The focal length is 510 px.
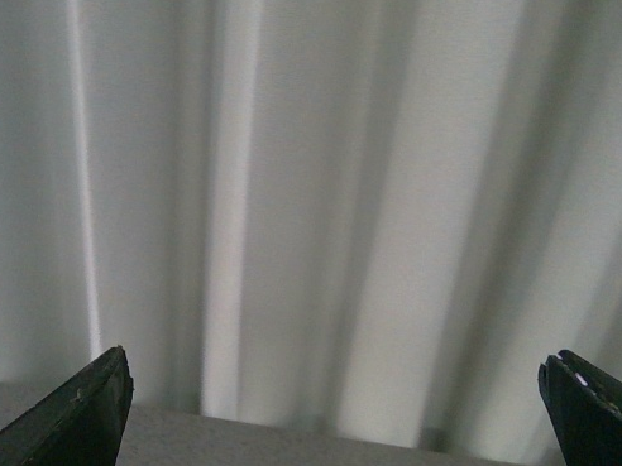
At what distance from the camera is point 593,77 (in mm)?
446

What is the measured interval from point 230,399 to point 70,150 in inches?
12.57

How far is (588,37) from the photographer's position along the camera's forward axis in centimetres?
44.1

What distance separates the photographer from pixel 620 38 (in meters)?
0.432

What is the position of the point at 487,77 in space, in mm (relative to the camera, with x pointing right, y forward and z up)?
(147, 433, 130)

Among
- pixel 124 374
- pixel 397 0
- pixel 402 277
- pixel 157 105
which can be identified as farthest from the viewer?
pixel 402 277

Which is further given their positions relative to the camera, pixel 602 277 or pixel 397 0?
pixel 602 277

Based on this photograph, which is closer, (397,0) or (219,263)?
(397,0)

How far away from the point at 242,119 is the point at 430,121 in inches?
6.49

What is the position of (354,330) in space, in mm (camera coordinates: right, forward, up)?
(47, 546, -106)

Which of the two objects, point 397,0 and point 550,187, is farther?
point 550,187

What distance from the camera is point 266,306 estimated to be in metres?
0.522

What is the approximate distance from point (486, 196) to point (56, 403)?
45.6 centimetres

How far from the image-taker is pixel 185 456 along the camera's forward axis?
52.1 cm

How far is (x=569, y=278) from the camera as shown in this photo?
1.619 ft

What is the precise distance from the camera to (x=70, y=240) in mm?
550

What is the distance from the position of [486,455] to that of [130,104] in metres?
0.546

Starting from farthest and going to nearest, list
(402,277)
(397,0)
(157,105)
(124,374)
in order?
1. (402,277)
2. (157,105)
3. (397,0)
4. (124,374)

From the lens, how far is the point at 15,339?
0.577m

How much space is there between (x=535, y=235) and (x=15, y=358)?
1.981 ft

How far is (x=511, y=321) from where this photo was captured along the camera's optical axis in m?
0.534

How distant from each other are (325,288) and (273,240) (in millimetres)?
88

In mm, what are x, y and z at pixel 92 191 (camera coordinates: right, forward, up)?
(-206, 467, 40)
